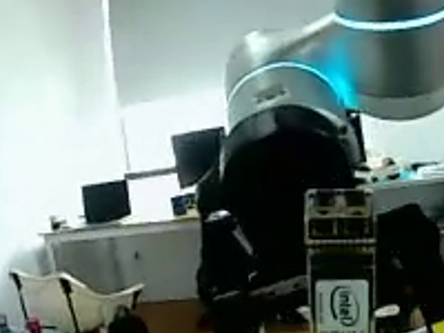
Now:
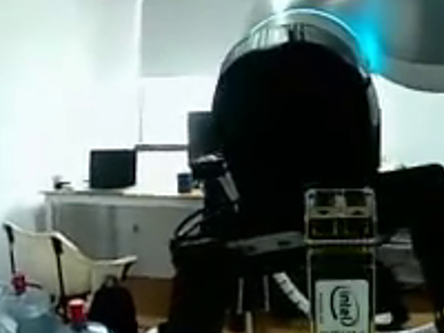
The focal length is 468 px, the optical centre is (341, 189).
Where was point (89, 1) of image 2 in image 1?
[59, 40]
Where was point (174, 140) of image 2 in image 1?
[161, 165]
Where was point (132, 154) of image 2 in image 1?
[123, 184]
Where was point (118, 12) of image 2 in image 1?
[88, 47]
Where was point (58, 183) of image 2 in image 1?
[55, 223]
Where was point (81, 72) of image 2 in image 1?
[60, 111]
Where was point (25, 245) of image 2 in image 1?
[34, 289]
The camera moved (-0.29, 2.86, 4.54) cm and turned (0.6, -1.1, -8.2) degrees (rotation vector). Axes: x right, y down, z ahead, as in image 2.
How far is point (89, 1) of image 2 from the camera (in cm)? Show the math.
In image 1: (59, 40)
Lens distortion: too large to triangulate
Depth ≈ 266.8 cm
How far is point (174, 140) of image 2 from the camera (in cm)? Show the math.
In image 1: (161, 165)
Lens distortion: too large to triangulate
Depth ≈ 298.4 cm
